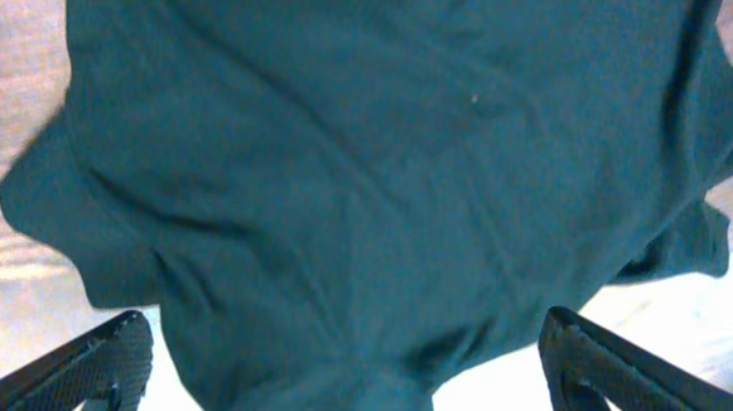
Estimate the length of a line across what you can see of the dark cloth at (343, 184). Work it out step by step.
Real span ≈ 60.1 cm
Edge pixels: (1, 184), (713, 184)
Span in pixels = 713 − 1 = 712 px
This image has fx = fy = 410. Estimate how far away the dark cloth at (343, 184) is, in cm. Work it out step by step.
Depth = focal length × real span ÷ span in pixels = 410 × 60.1 ÷ 712 = 34.6 cm
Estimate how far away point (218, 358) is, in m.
0.322
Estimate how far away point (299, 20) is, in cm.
30.4
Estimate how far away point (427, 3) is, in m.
0.320
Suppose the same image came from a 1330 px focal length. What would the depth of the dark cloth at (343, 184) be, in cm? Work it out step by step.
Depth = focal length × real span ÷ span in pixels = 1330 × 60.1 ÷ 712 = 112.3 cm
